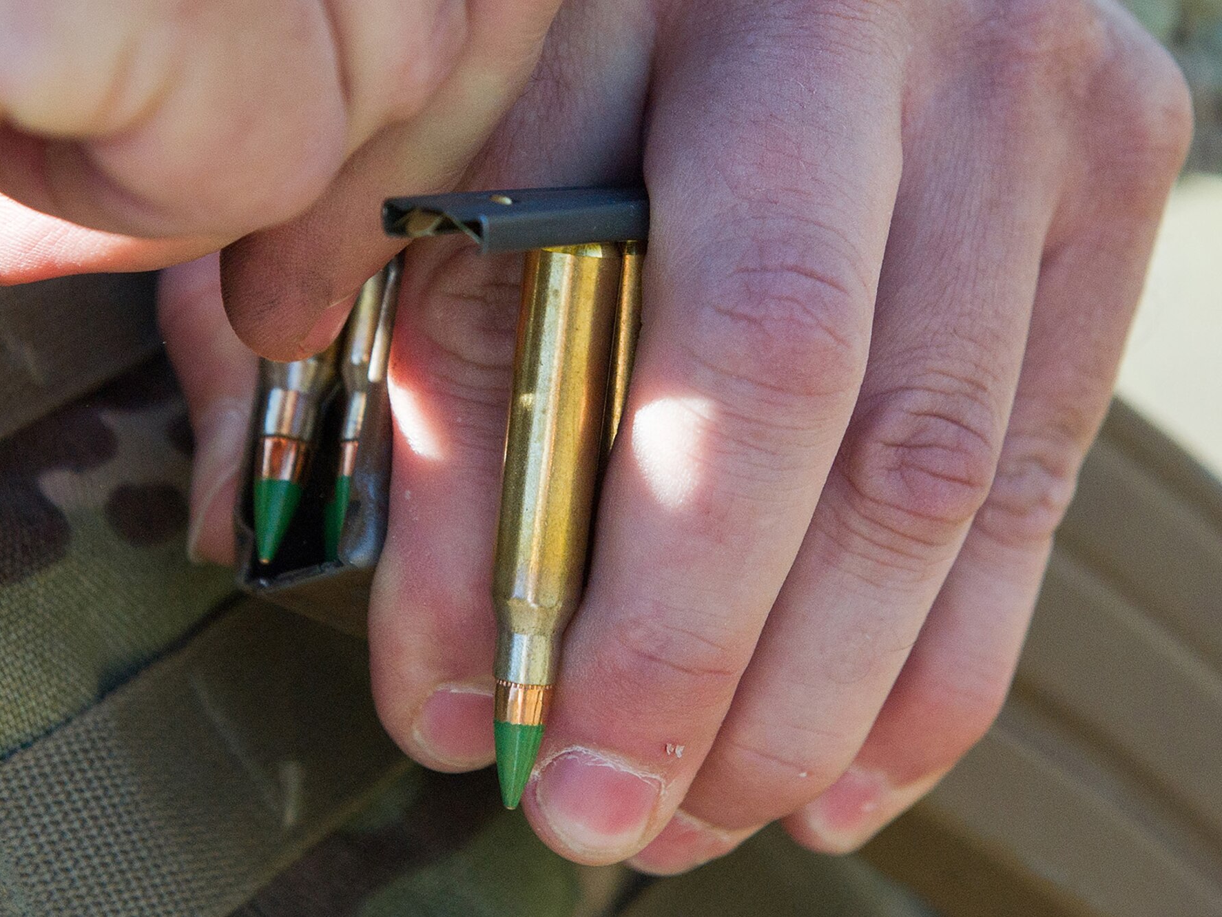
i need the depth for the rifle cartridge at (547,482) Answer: Somewhere near 18.0 cm.
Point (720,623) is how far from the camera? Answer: Its depth is about 18.1 cm.
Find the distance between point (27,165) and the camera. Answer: About 14.6 cm from the camera.
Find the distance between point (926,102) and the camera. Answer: Point (926,102) sits about 21.8 cm away.
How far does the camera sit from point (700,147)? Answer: Approximately 18.5 cm.
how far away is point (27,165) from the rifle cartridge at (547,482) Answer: roughly 5.9 cm
